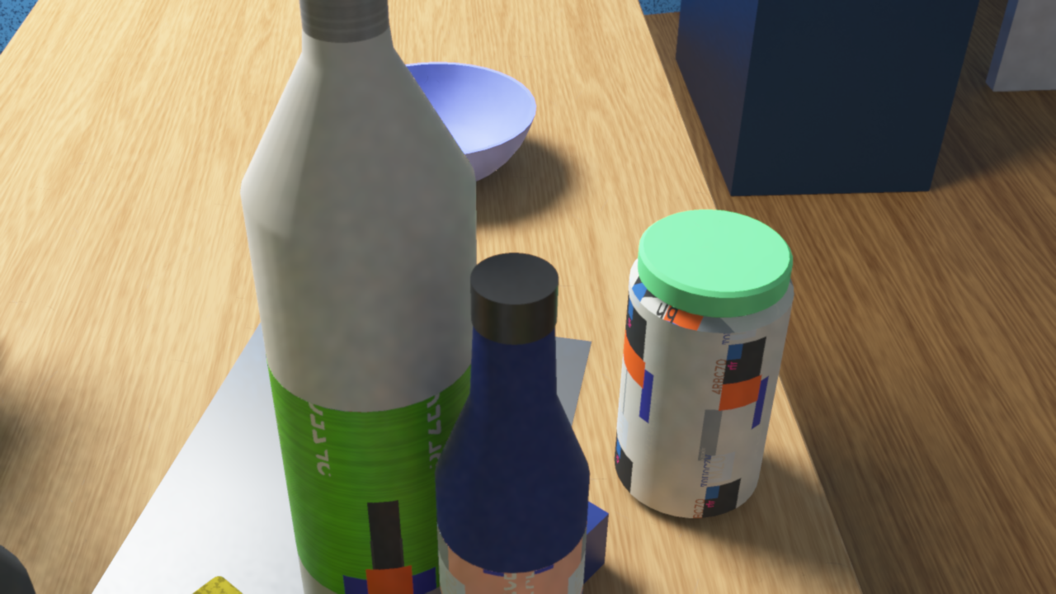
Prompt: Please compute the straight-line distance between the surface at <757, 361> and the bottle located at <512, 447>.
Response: roughly 0.18 m

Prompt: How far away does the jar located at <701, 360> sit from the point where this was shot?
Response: roughly 0.54 m

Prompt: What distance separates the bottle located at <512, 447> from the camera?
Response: roughly 0.41 m

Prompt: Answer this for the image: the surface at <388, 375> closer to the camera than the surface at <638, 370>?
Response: yep

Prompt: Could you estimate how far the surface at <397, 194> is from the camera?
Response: roughly 0.40 m

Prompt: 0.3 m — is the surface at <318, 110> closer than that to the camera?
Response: nope

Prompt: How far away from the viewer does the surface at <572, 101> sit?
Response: roughly 0.99 m

